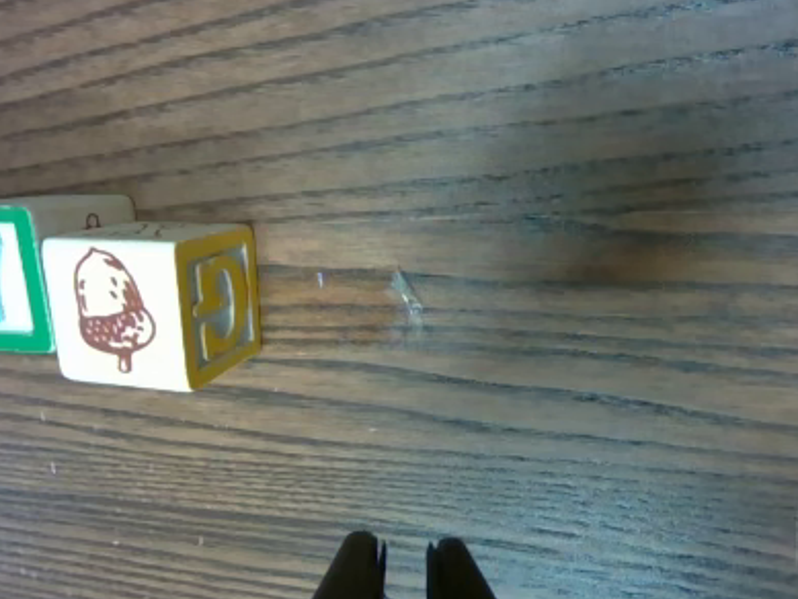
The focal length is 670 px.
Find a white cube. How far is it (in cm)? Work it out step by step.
Location: (152, 282)
Edge pixels: (52, 312), (257, 303)
Size in pixels = √((257 − 52)² + (312 − 303)²) = 205 px
Actual size ≈ 4.1 cm
Depth = focal length × actual size ÷ size in pixels = 670 × 4.1 ÷ 205 = 13.4 cm
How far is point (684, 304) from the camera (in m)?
0.130
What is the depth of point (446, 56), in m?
0.130
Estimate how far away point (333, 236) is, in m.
0.146
